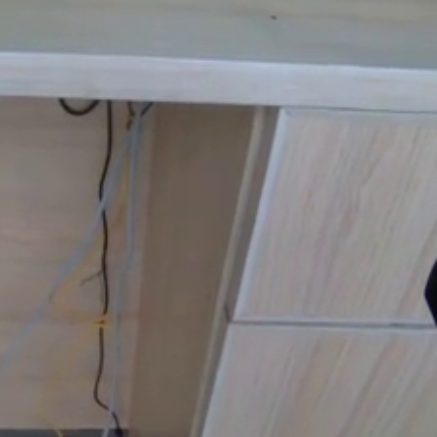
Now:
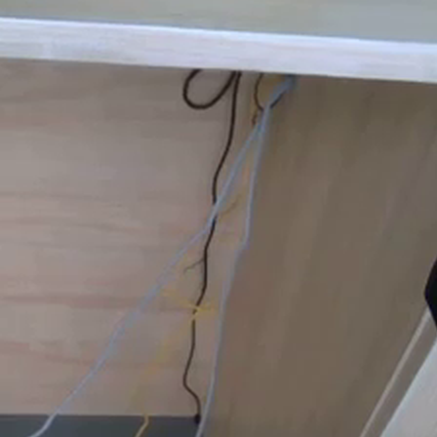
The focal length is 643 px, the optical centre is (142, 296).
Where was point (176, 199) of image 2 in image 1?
[68, 209]
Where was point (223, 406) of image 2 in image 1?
[134, 423]
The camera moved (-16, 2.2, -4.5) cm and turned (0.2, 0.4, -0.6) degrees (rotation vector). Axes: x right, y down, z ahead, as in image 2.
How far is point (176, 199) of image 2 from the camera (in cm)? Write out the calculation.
Match in image 1: (68, 209)
Lens distortion: small
Corrected for the turn = (68, 209) rotated by (-0.2, -0.4, 0.6) degrees = (64, 210)
Disparity in x = 64 - 176 = -112 px
Pixels from centre = 64 - 142 = -78 px
Depth = (focal length * move right - pixels from centre * move ahead) / disparity = (643 * (-16) - (-78) * (-4.5)) / (-112) = (-10288 - 351) / (-112) = -10639 / (-112) = 95.0 cm
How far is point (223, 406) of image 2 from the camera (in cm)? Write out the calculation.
Match in image 1: (134, 423)
Lens distortion: small
Corrected for the turn = (134, 423) rotated by (-0.2, -0.4, 0.6) degrees = (128, 425)
Disparity in x = 128 - 223 = -95 px
Pixels from centre = 128 - 142 = -14 px
Depth = (focal length * move right - pixels from centre * move ahead) / disparity = (643 * (-16) - (-14) * (-4.5)) / (-95) = (-10288 - 63) / (-95) = -10351 / (-95) = 109.0 cm
